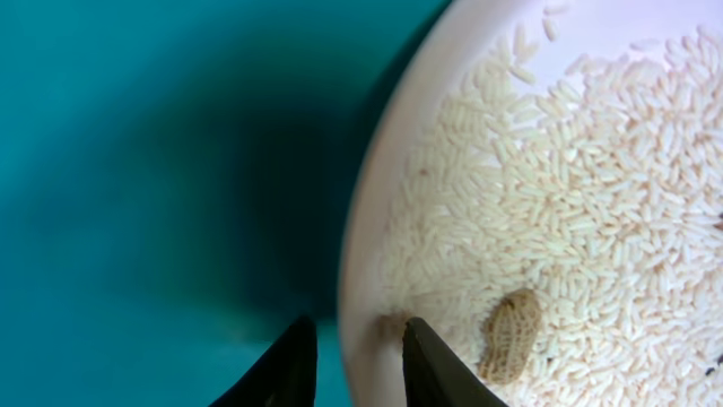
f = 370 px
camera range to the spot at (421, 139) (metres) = 0.095
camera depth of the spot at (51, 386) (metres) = 0.094
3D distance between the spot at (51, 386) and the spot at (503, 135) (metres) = 0.134
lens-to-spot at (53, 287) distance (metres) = 0.089
